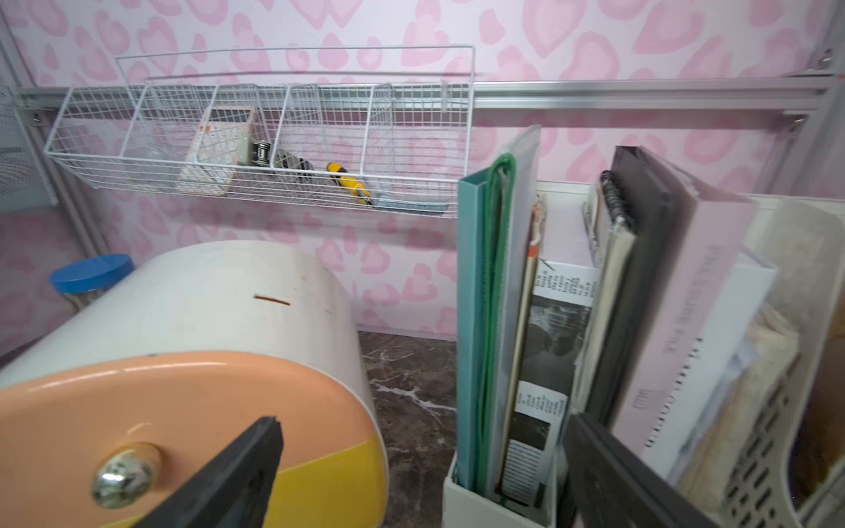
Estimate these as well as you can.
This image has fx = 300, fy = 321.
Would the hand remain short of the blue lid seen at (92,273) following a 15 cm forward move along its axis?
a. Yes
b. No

a.

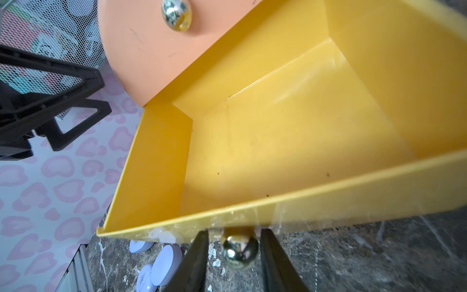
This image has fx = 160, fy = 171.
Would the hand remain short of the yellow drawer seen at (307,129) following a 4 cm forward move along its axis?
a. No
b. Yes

b.

